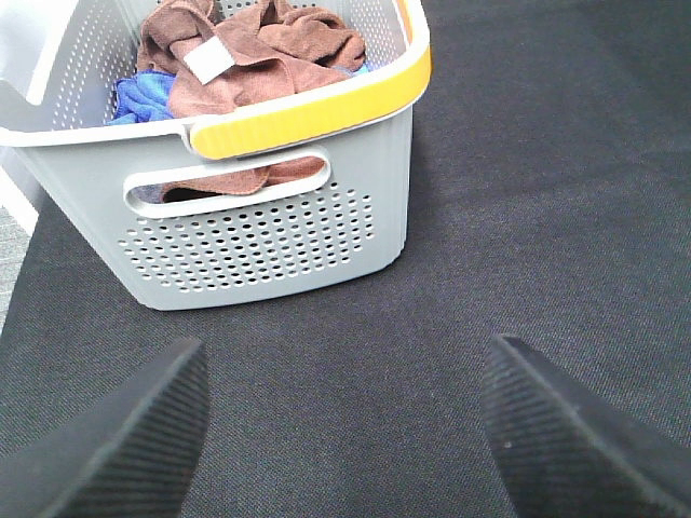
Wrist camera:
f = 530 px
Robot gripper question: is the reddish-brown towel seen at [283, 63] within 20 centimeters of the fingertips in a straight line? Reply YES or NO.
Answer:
NO
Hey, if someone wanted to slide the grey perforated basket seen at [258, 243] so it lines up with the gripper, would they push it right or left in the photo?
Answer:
Right
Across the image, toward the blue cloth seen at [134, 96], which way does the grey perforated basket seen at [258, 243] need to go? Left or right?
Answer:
Left
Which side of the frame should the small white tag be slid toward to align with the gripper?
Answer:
Right
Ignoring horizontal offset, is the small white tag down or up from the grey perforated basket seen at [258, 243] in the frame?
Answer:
Up
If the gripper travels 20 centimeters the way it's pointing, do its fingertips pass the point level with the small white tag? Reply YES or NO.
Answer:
NO
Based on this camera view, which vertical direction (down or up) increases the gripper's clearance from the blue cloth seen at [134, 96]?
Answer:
Down
